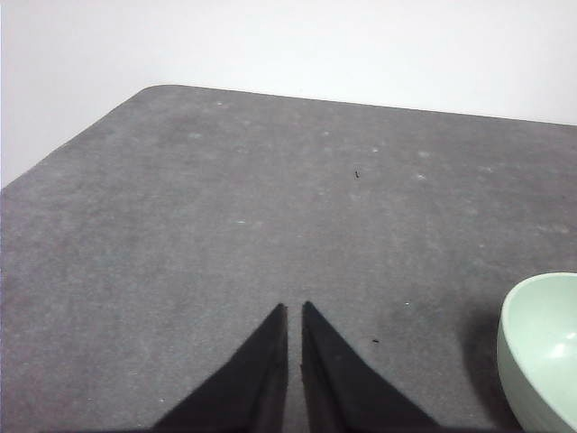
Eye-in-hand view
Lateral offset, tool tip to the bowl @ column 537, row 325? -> 15.2 cm to the right.
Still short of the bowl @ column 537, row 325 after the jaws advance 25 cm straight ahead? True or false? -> False.
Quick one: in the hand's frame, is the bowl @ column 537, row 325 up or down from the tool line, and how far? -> 8.4 cm down.
